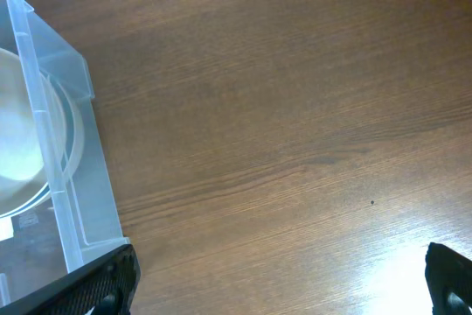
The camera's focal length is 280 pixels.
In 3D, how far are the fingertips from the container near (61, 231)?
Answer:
About 26.2 cm from the container near (61, 231).
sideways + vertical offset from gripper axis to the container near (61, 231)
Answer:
Move 20.0 cm left and 10.1 cm down.
